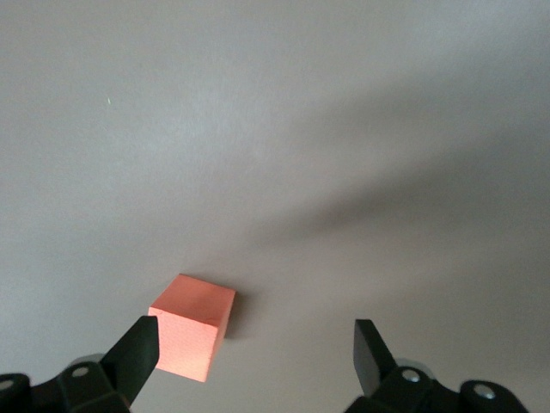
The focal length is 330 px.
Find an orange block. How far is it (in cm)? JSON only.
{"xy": [192, 310], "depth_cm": 28.1}
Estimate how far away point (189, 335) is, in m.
0.27
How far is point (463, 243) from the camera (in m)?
0.29
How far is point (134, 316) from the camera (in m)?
0.34
